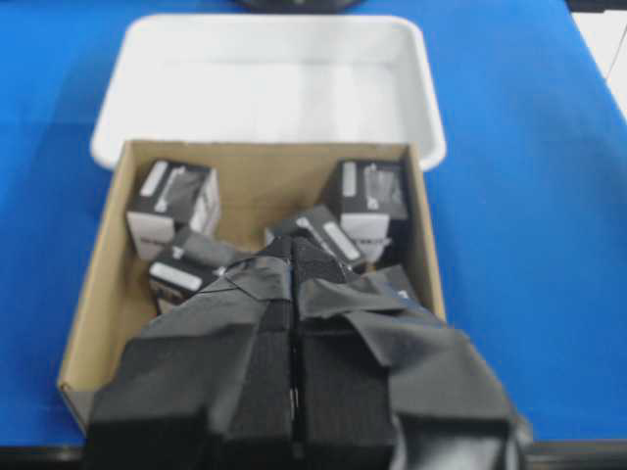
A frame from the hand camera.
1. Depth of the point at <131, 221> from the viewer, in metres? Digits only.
0.455
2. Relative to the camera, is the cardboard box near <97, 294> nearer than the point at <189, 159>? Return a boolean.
true
